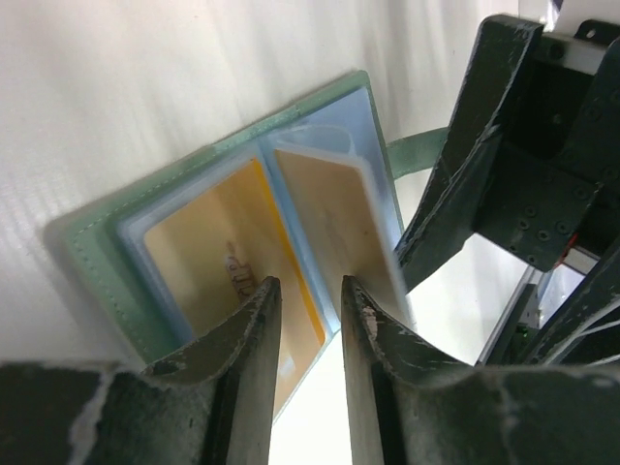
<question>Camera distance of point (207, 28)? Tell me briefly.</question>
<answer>It's about 14.1 centimetres away.</answer>
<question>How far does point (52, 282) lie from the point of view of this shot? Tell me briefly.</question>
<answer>Around 10.7 centimetres.</answer>
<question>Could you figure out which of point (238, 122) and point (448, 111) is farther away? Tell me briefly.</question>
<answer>Point (448, 111) is further.</answer>
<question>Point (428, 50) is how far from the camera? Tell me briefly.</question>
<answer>26.8 centimetres.</answer>
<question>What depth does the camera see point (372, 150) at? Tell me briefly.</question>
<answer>About 20.9 centimetres.</answer>
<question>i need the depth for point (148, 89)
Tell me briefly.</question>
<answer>It's roughly 12.5 centimetres from the lens.</answer>
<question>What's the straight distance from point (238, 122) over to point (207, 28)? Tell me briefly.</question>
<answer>Roughly 3.2 centimetres.</answer>
